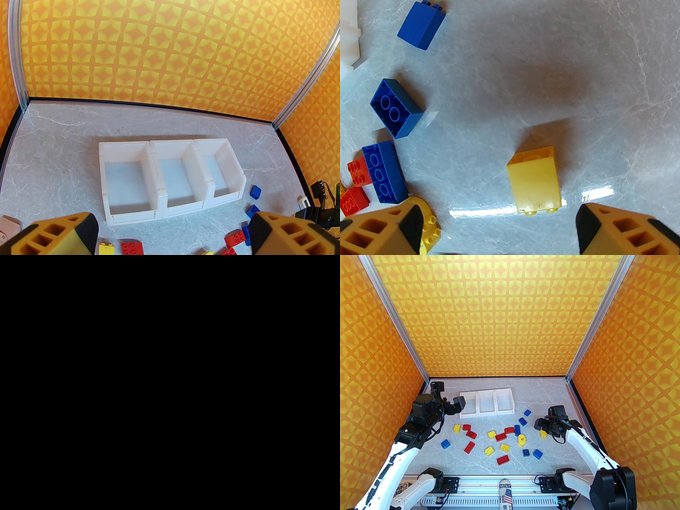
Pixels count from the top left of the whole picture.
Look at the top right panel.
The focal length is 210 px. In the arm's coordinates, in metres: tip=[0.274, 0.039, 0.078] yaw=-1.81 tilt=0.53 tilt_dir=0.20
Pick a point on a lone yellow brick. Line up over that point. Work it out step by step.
Lone yellow brick: pixel (534, 178)
Spot straight below the gripper: (514, 180)
Offset right in the picture: about 0.013 m
Offset up in the picture: about 0.002 m
Picture right, in the arm's axes = (cos(yaw), sin(yaw)) = (cos(-1.81), sin(-1.81)) = (-0.237, -0.972)
Picture up, in the arm's axes = (-sin(yaw), cos(yaw)) = (0.972, -0.237)
Move = offset right * picture right + offset up * picture up = 0.013 * (-0.237, -0.972) + 0.002 * (0.972, -0.237) = (-0.001, -0.013) m
New position = tip + move = (0.274, 0.039) + (-0.001, -0.013) = (0.273, 0.026) m
Length of the move = sqrt((-0.001)^2 + (-0.013)^2) = 0.013 m
Already lined up (within 0.02 m)? 0.013 < 0.02, so yes
